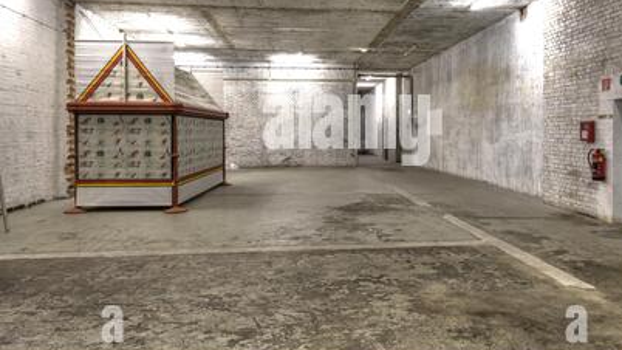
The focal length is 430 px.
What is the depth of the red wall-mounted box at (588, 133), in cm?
718.0
